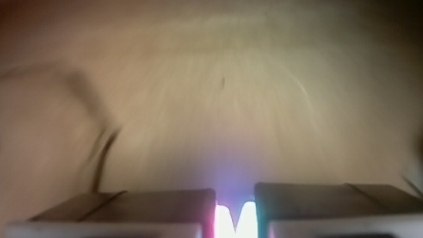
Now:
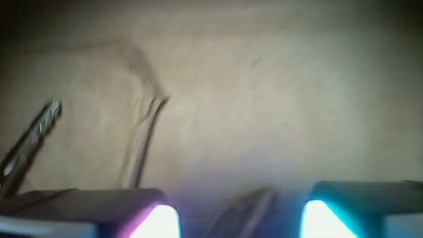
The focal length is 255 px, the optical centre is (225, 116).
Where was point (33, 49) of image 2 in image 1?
out of view
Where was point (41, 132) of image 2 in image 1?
out of view
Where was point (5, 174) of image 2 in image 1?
out of view
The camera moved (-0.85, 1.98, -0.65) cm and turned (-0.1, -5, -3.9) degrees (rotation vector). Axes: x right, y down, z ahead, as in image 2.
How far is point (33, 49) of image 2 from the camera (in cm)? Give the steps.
In image 1: out of view, so can't triangulate
Depth ≈ 8.9 cm
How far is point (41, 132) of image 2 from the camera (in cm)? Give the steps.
In image 1: out of view, so can't triangulate
Depth ≈ 8.5 cm
